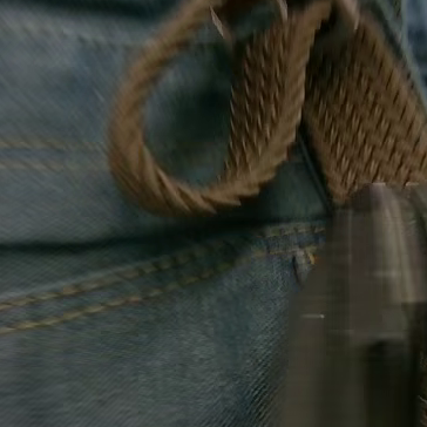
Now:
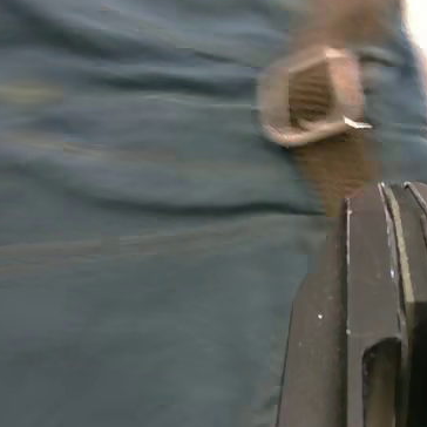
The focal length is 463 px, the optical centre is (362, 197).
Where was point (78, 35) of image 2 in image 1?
out of view
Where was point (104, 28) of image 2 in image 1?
out of view
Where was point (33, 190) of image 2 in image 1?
out of view
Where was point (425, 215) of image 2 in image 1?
on the gripper
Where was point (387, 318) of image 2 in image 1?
on the gripper
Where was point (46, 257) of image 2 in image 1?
out of view
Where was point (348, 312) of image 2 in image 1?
on the gripper
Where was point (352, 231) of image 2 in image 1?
on the gripper
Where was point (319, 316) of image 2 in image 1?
on the gripper
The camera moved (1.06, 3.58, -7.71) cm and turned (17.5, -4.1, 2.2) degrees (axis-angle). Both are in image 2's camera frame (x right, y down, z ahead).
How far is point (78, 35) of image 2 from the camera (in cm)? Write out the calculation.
Match in image 1: out of view, so can't triangulate
Depth by eye ≈ 22.6 cm
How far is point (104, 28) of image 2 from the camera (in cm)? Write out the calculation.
Match in image 1: out of view, so can't triangulate
Depth by eye ≈ 23.9 cm
